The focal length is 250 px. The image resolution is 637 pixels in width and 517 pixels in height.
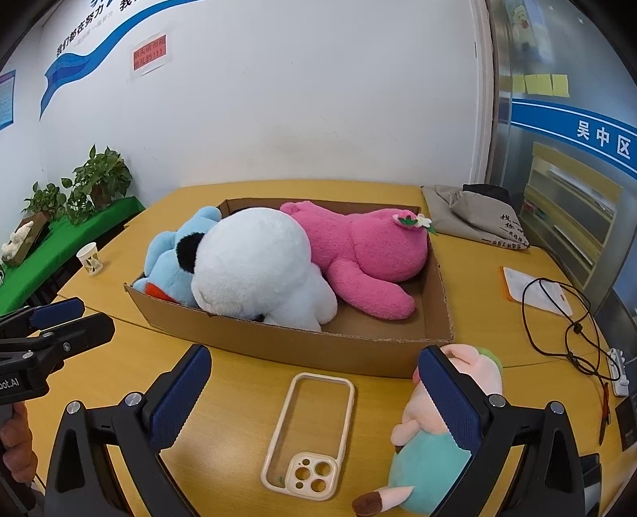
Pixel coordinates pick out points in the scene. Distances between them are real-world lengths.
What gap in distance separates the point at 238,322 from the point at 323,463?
179mm

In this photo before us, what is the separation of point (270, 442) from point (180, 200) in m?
0.962

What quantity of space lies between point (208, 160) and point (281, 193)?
0.442m

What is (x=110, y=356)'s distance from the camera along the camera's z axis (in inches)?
11.28

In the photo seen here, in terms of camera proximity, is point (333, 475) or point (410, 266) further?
point (410, 266)

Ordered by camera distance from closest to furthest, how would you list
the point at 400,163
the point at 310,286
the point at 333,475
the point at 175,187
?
the point at 333,475 < the point at 310,286 < the point at 400,163 < the point at 175,187

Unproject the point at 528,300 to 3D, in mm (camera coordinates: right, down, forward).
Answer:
(415, 76, 359)

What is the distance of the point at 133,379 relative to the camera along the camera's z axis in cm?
25.9

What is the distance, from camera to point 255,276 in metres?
0.250

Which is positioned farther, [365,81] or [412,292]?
[365,81]

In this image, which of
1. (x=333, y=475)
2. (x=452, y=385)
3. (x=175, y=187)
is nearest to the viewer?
(x=452, y=385)

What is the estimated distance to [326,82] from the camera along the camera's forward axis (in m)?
0.746

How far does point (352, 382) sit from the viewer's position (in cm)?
27.4

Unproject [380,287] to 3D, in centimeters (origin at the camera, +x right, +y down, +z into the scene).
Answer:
(9.0, 4.1, 35.0)

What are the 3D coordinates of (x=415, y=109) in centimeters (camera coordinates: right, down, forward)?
(35.5, -55.4, 75.2)

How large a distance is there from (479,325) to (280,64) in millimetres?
998

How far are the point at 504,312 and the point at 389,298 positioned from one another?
0.233 meters

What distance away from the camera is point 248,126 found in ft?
2.877

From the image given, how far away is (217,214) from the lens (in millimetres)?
419

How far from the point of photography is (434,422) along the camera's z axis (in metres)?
0.149

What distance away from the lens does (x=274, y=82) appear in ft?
2.506

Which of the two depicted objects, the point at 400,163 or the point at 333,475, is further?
the point at 400,163

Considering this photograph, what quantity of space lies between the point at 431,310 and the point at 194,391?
0.322 m
